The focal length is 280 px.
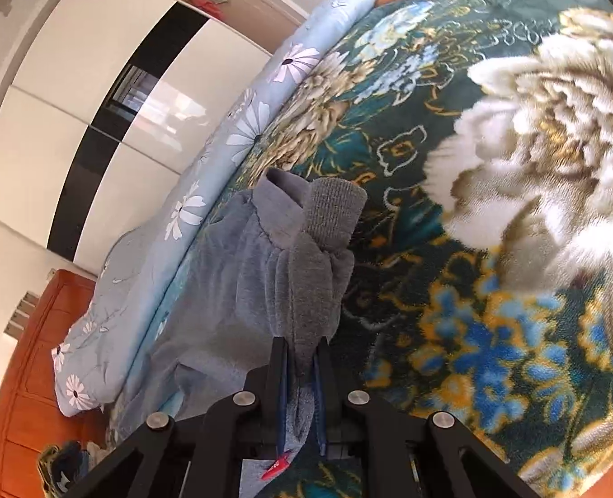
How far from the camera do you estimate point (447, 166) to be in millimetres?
167

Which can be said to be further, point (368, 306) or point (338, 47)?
point (338, 47)

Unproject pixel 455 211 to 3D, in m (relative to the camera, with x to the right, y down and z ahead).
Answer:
(0.090, -0.024, 0.151)

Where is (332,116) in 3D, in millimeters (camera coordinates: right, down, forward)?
(36, -185, 354)

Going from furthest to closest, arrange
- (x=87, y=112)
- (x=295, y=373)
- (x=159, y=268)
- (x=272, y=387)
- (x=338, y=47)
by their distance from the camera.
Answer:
(x=87, y=112) → (x=159, y=268) → (x=338, y=47) → (x=295, y=373) → (x=272, y=387)

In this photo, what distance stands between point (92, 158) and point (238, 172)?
1615 mm

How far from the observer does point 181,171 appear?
5.648ft

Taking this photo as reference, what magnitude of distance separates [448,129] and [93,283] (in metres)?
2.137

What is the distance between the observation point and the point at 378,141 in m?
0.244

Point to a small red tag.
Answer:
[277, 465]

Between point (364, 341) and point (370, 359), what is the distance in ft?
0.042

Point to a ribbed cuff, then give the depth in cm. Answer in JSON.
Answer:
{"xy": [333, 211], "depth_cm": 15.4}

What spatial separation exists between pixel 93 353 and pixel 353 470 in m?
1.209

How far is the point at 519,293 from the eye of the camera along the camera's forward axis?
0.338ft

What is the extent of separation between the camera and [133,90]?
1332 mm

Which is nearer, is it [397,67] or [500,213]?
[500,213]

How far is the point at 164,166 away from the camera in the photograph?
5.458ft

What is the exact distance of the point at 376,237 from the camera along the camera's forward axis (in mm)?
193

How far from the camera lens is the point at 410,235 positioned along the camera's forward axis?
0.560 ft

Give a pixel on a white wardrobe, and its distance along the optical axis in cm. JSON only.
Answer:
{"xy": [85, 112], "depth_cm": 124.9}
